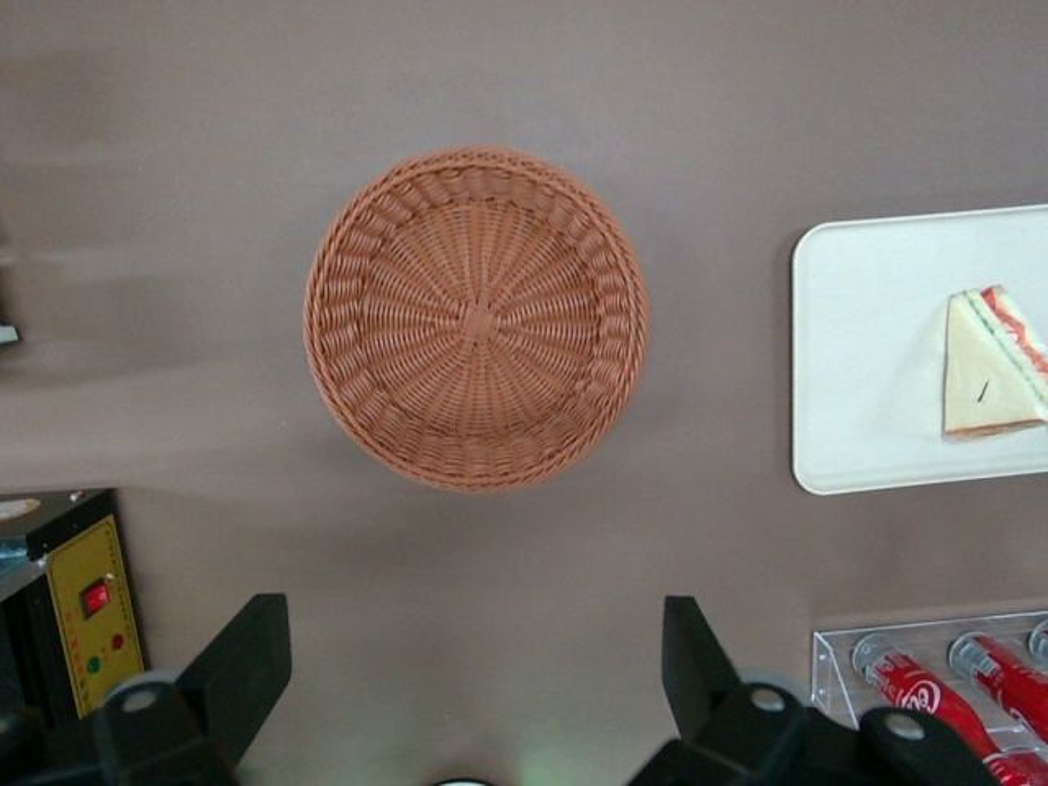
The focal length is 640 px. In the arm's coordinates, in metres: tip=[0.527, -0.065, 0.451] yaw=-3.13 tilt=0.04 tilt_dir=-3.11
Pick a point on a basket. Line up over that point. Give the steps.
Basket: at (478, 302)
Where the gripper would land: (496, 380)
Offset right in the picture ~ -0.014 m
Offset up in the picture ~ 0.073 m
Picture right, in the arm's axes = (cos(yaw), sin(yaw)) = (cos(-3.13), sin(-3.13)) = (-1.000, -0.012)
Picture up, in the arm's axes = (-sin(yaw), cos(yaw)) = (0.012, -1.000)
Move = offset right * picture right + offset up * picture up = -0.014 * (-1.000, -0.012) + 0.073 * (0.012, -1.000) = (0.015, -0.073) m
New position = tip + move = (0.527, -0.065) + (0.015, -0.073) = (0.542, -0.138) m
Distance to move = sqrt(0.015**2 + (-0.073)**2) = 0.075 m
Lined up before moving (within 0.02 m)? 0.075 >= 0.02, so no
